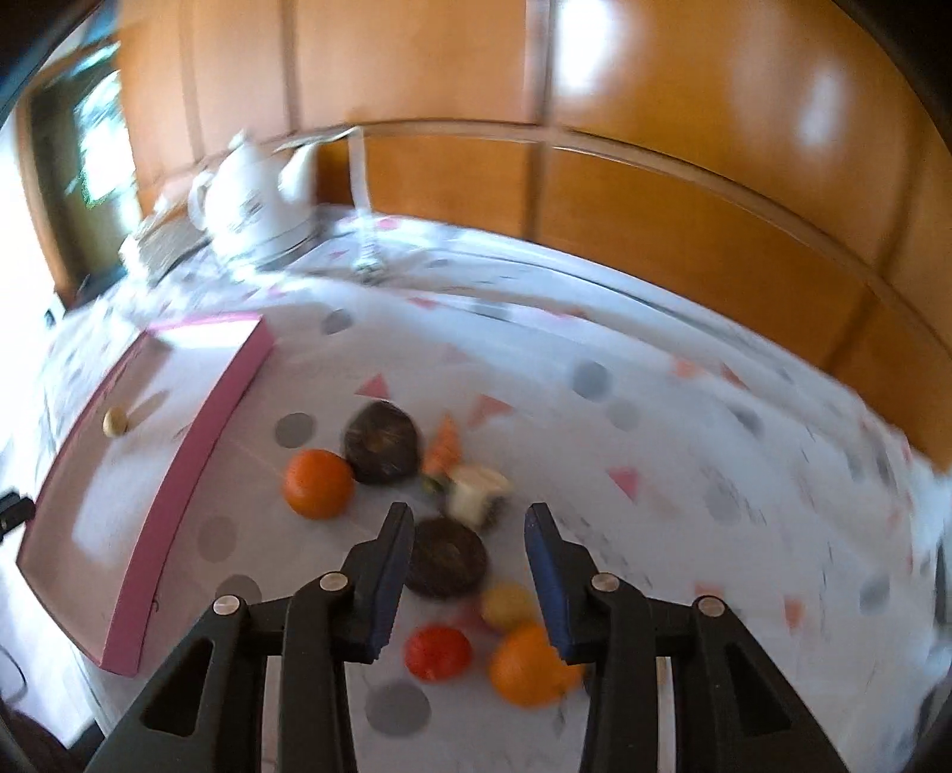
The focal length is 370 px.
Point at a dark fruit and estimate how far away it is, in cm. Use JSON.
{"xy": [381, 439], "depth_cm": 19.7}
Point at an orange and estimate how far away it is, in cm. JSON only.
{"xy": [319, 478], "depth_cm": 17.6}
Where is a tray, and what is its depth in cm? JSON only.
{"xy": [190, 368], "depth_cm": 26.8}
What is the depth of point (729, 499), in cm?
20.3
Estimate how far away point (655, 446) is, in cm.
23.2
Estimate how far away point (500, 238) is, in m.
0.36
